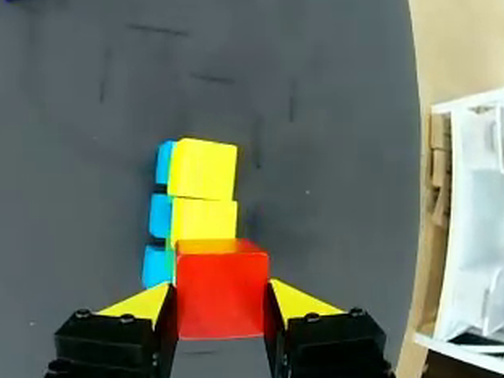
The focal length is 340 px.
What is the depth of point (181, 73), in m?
0.27
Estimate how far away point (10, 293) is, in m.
0.21
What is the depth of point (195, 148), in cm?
17.6
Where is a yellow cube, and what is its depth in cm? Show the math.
Pixel: (202, 169)
Edge pixels: (199, 199), (206, 139)
Apparent size = √((206 − 199)² + (199 − 139)²) = 60 px
Real size ≈ 3.1 cm
Distance = focal length × real size / apparent size = 340 × 3.1 / 60 = 17.6 cm
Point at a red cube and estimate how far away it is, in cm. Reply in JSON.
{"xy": [219, 274], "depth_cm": 10.5}
